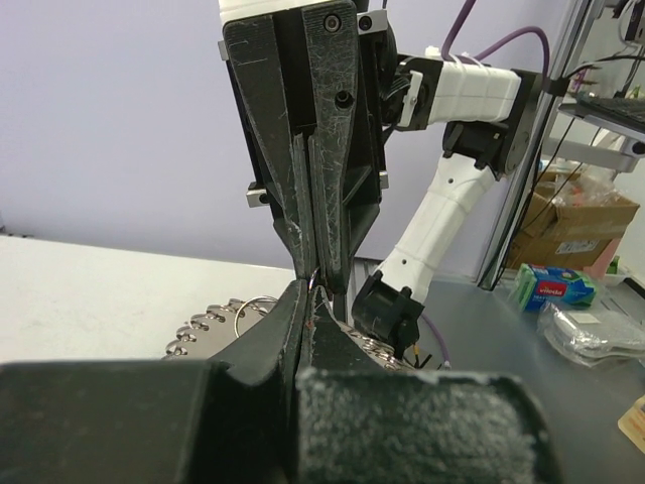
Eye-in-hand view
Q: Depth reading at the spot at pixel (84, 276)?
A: 71.0 cm
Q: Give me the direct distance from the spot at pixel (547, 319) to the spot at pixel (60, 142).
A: 96.9 cm
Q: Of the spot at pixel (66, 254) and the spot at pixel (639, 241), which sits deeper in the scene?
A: the spot at pixel (639, 241)
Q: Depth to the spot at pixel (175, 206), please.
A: 81.4 cm
